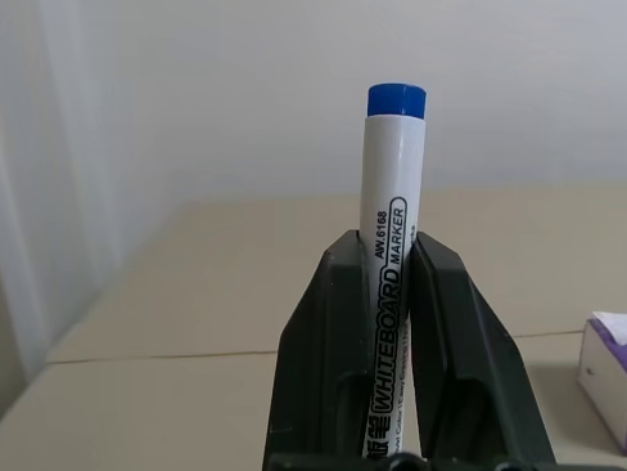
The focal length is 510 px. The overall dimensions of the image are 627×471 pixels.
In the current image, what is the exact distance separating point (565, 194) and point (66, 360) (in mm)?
878

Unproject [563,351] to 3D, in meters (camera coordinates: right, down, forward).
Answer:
(0.242, 0.113, 0.478)

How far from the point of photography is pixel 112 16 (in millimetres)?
1089

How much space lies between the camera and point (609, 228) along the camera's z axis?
2.524 feet

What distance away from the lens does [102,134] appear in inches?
45.97

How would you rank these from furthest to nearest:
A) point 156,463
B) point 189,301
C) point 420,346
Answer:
point 189,301 > point 156,463 > point 420,346

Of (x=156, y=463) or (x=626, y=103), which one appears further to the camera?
(x=626, y=103)

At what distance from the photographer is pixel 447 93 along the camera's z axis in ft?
3.684

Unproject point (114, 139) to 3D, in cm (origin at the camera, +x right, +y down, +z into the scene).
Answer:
(-45.1, -21.9, 117.0)

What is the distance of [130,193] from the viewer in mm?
1203

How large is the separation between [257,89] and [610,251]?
2.552 ft

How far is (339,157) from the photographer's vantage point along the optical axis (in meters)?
1.169

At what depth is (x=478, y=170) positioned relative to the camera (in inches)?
46.26

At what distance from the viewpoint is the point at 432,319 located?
0.312 feet

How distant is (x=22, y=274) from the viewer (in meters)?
1.162

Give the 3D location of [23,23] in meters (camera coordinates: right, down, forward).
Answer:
(-0.605, -0.443, 1.072)

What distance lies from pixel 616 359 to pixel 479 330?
1.128 ft

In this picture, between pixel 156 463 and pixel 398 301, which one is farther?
pixel 156 463

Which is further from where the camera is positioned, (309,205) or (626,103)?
(626,103)

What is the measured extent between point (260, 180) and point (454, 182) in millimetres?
456

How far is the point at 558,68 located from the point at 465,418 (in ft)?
4.007

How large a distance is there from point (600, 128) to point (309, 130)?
68.5 cm

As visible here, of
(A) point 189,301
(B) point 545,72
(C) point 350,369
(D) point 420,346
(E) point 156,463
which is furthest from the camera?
(B) point 545,72
